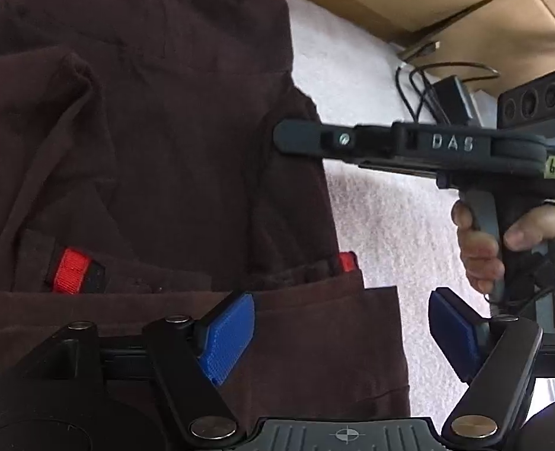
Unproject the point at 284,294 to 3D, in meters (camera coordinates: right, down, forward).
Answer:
(0.003, 0.033, 0.208)

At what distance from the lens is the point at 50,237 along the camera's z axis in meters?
0.152

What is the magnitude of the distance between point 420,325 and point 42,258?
269mm

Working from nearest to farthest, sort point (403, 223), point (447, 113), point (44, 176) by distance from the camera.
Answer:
point (44, 176) → point (403, 223) → point (447, 113)

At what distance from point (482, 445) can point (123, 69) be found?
0.729 feet

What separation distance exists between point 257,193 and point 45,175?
11.9 cm

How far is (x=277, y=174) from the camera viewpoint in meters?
0.245

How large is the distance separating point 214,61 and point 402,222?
0.195 metres

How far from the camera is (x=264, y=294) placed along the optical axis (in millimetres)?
204

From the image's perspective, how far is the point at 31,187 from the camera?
0.495 ft

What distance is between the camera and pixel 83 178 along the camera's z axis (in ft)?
0.553

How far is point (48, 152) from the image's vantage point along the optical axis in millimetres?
158

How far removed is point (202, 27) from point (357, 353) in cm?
21.0

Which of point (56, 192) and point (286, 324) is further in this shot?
point (286, 324)

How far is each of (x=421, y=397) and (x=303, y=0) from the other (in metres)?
0.346

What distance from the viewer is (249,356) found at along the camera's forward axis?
0.184m

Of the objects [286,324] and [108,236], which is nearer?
[108,236]

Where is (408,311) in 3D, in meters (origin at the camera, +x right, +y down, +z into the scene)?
(0.097, 0.066, 0.316)

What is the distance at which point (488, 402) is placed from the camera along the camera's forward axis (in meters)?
0.064

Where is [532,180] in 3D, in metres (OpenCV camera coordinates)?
(0.136, -0.022, 0.207)

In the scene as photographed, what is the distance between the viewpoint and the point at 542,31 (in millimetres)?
408

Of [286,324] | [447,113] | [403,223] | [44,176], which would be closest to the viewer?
[44,176]
